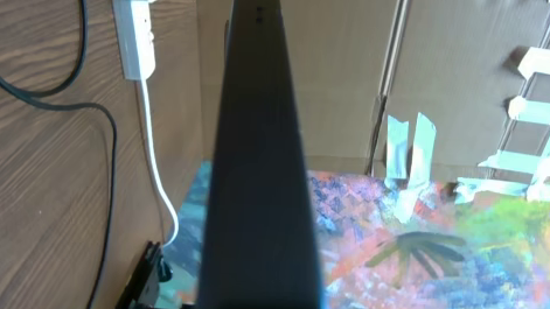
Q: If I'm looking through this camera, how far away is the surface at [290, 142]? Report lengths in centimetres.
A: 7.5
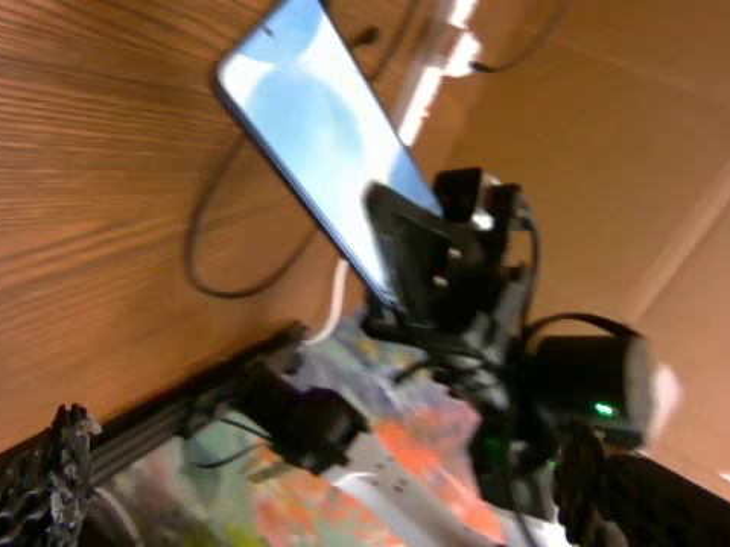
Q: If I'm looking through this camera, how far away is the surface at [44, 49]? Report lengths in centimetres.
A: 21.6
